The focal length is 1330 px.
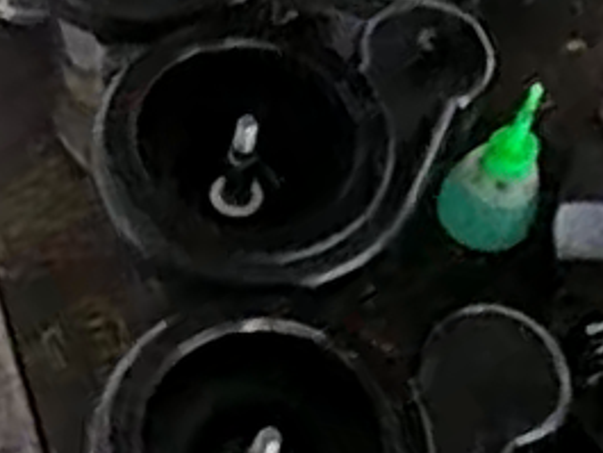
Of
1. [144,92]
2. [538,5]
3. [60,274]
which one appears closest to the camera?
[144,92]

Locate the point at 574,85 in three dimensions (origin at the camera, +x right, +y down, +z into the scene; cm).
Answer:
(15.2, -8.0, 78.1)

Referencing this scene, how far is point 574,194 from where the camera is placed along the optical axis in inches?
26.64

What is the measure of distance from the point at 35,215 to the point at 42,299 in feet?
0.150

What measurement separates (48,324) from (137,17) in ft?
0.618

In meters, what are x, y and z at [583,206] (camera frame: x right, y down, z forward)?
(0.136, -0.010, 0.676)

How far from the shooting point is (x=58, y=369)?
65.9 centimetres

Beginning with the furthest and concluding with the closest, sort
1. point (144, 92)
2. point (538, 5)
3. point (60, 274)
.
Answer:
point (538, 5), point (60, 274), point (144, 92)

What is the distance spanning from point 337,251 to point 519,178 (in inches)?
7.85

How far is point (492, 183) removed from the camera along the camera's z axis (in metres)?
0.679

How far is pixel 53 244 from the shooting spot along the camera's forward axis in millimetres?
682

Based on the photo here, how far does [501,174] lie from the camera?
673mm

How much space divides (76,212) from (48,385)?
92 millimetres

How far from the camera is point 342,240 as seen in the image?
1.639 ft

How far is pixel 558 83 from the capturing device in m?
0.774

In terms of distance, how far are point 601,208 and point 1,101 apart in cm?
31.7

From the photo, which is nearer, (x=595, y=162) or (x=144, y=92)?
(x=144, y=92)

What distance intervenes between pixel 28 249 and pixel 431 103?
0.813ft

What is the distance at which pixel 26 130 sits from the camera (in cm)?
70.7

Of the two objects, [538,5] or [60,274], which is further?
[538,5]

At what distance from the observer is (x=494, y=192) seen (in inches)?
26.78

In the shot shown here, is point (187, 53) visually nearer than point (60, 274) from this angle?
Yes

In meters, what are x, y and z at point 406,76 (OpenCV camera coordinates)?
(0.041, -0.060, 0.545)
